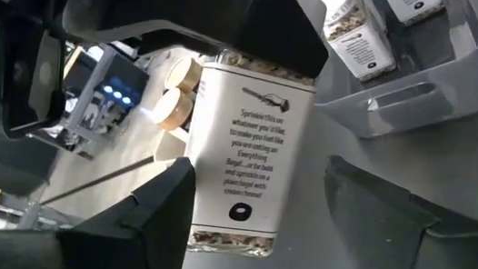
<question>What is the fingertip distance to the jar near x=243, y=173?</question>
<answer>Around 0.6 cm to the jar near x=243, y=173.</answer>
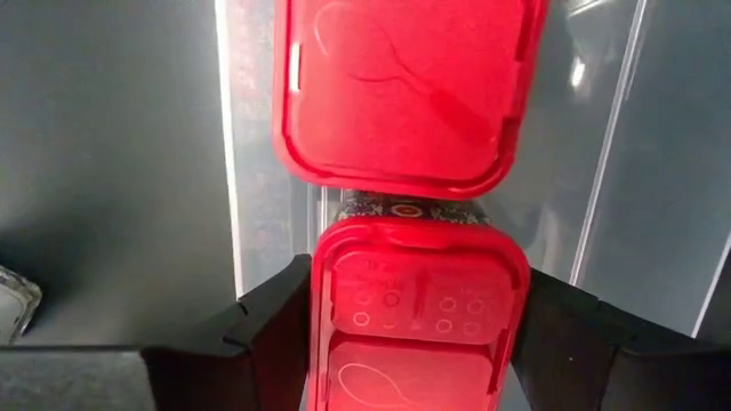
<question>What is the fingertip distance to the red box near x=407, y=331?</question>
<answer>Around 3.1 cm to the red box near x=407, y=331.</answer>
